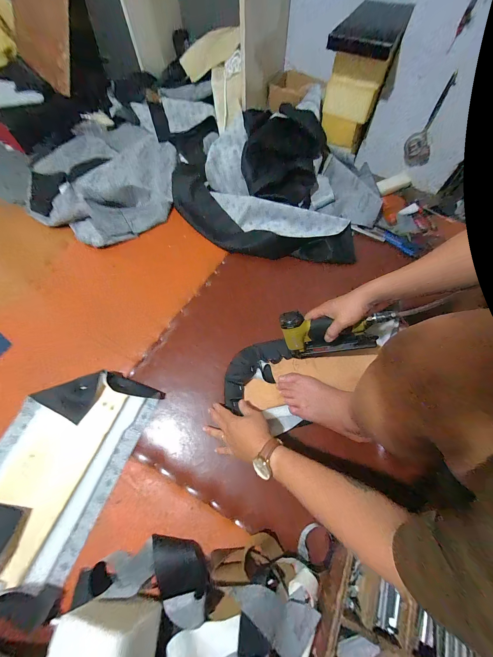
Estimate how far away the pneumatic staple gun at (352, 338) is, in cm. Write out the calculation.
Edge pixels: (280, 327), (397, 327)
Real size ≈ 27.0 cm
Apparent size = 397 - 280 = 117 px
Focal length ≈ 240 px
Distance = focal length · real size / apparent size = 240 · 27.0 / 117 = 55.4 cm
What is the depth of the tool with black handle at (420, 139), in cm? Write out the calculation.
Edge pixels: (453, 72), (420, 166)
Real size ≈ 30.7 cm
Apparent size = √((453 - 420)² + (166 - 72)²) = 100 px
Distance = focal length · real size / apparent size = 240 · 30.7 / 100 = 73.7 cm
